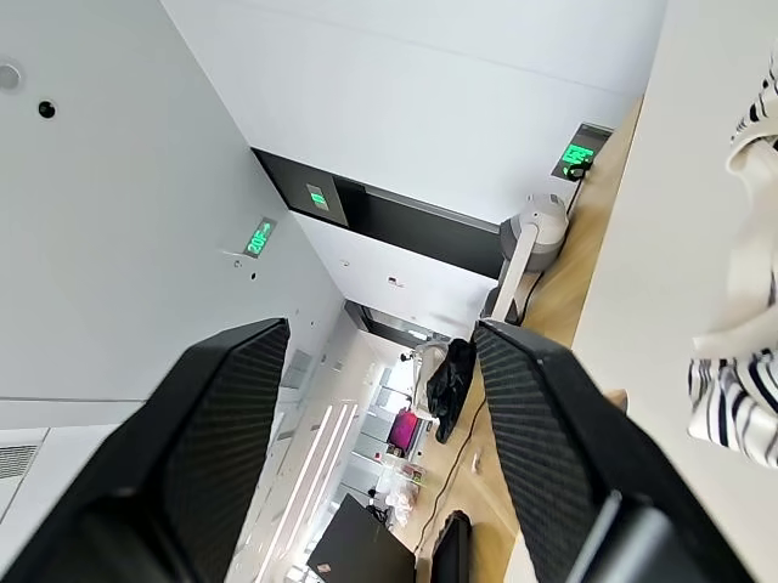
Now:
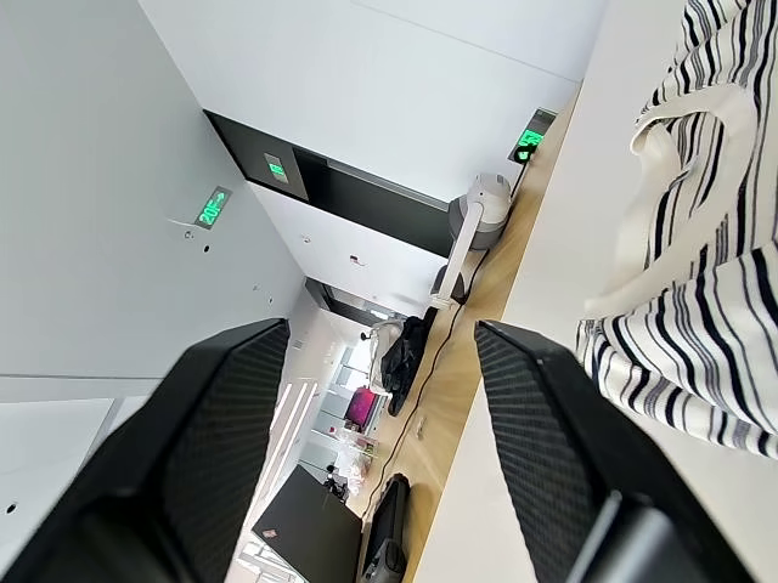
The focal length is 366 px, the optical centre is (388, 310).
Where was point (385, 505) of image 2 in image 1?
[447, 545]
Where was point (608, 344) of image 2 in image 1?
[746, 394]
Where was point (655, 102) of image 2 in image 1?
[754, 118]
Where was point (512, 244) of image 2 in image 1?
[574, 266]
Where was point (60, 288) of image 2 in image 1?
[123, 318]
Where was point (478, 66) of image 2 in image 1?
[517, 86]
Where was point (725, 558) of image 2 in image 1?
on the gripper
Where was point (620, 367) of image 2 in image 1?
[764, 421]
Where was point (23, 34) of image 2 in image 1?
[89, 86]
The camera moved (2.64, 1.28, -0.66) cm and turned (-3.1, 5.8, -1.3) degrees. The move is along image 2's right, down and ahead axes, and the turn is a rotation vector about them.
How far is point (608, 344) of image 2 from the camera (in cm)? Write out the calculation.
Match in image 1: (746, 394)
Lens distortion: small
With the camera's turn undone = (746, 394) rotated by (3.1, -5.8, 1.3) degrees = (675, 374)
Shift in x = 675 - 608 = 67 px
Pixels from centre = 675 - 388 = 287 px
Depth = (focal length · move right - pixels from centre · move ahead) / shift = (366 · 2.64 - 287 · (-0.66)) / 67 = (966.24 - (-189.42)) / 67 = 1155.66 / 67 = 17.2 cm
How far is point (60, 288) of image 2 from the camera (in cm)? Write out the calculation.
Match in image 1: (123, 318)
Lens distortion: small
With the camera's turn undone = (123, 318) rotated by (3.1, -5.8, 1.3) degrees = (62, 291)
Shift in y = 291 - 288 = 3 px, too small to triangulate
Depth by eye ≈ 188.8 cm
